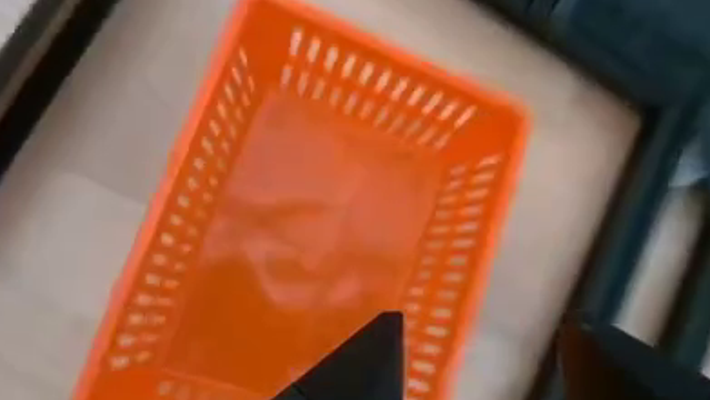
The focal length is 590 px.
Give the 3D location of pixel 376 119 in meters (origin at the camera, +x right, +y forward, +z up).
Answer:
(0.010, 0.253, 0.034)

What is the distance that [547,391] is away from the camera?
10.03 inches

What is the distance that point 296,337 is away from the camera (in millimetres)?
239

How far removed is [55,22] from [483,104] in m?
0.151

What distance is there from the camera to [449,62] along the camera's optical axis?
0.882 feet

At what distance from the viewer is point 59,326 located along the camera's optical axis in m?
0.228

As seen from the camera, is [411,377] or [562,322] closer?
[411,377]

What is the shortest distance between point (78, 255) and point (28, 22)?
82mm

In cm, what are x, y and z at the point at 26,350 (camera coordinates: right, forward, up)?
(-11.8, 22.5, -5.5)

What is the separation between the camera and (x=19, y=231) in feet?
0.751

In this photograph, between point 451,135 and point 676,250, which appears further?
point 676,250

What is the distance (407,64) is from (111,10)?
0.391 feet

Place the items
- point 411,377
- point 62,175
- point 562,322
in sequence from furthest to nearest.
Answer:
point 562,322, point 62,175, point 411,377

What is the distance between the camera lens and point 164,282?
0.216m

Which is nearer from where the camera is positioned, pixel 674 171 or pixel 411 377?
pixel 411 377

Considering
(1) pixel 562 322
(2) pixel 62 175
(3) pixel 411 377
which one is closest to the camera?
(3) pixel 411 377

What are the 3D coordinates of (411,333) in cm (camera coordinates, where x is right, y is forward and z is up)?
(2.2, 22.7, -5.2)

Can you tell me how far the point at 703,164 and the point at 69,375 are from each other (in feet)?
0.952

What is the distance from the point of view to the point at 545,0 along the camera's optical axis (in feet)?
0.865

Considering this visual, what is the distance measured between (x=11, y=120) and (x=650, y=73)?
26.8cm

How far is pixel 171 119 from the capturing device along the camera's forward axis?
244 millimetres

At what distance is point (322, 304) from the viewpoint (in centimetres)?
24.3

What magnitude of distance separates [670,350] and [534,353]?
66 mm
